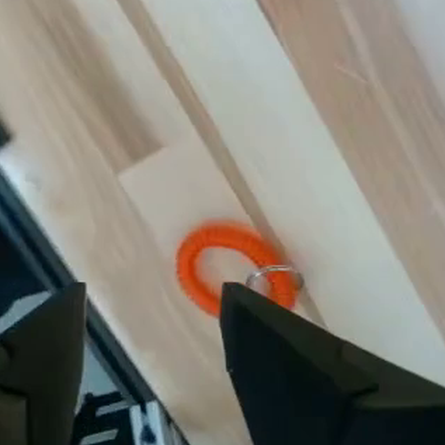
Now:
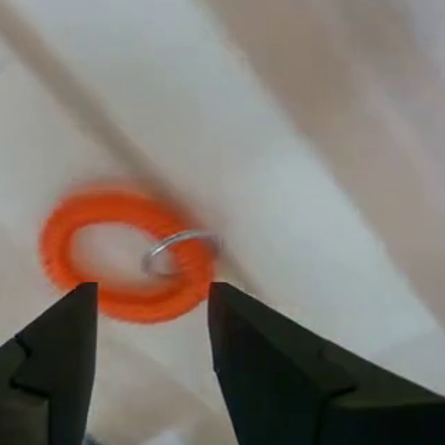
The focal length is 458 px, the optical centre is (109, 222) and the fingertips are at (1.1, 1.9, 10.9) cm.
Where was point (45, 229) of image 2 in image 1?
[183, 243]
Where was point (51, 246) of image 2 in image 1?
[184, 256]
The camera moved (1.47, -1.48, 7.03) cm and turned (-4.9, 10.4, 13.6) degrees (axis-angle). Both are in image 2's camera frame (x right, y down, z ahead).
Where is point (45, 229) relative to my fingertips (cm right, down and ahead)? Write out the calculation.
In image 1: (183, 243)
Lens distortion: small
Corrected for the turn = (183, 243) rotated by (4.9, -10.4, -13.6) degrees = (98, 196)
Shift in x = 98 - 45 = 53 px
Pixels from centre = 98 - 109 = -11 px
Depth = (focal length * move right - pixels from centre * move ahead) / shift = (458 * 1.47 - (-11) * 7.03) / 53 = (673.26 - (-77.33)) / 53 = 750.59 / 53 = 14.2 cm
Right of the camera = (x - centre x) * depth / focal length = (45 - 109) * 14.2 / 458 = -2.0 cm
Down from the camera = (y - centre y) * depth / focal length = (229 - 222) * 14.2 / 458 = 0.2 cm
From the fingertips = (right, down, depth) - fingertips = (-2.0, 0.2, 14.2) - (1.1, 1.9, 10.9) = (-3.1, -1.7, 3.3) cm
Between the fingers? no
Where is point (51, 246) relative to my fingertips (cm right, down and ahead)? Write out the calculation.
In image 1: (184, 256)
Lens distortion: small
Corrected for the turn = (184, 256) rotated by (4.9, -10.4, -13.6) degrees = (102, 208)
Shift in x = 102 - 51 = 51 px
Pixels from centre = 102 - 109 = -7 px
Depth = (focal length * move right - pixels from centre * move ahead) / shift = (458 * 1.47 - (-7) * 7.03) / 51 = (673.26 - (-49.21)) / 51 = 722.47 / 51 = 14.2 cm
Right of the camera = (x - centre x) * depth / focal length = (51 - 109) * 14.2 / 458 = -1.8 cm
Down from the camera = (y - centre y) * depth / focal length = (246 - 222) * 14.2 / 458 = 0.7 cm
From the fingertips = (right, down, depth) - fingertips = (-1.8, 0.7, 14.2) - (1.1, 1.9, 10.9) = (-2.9, -1.2, 3.3) cm
Between the fingers? no
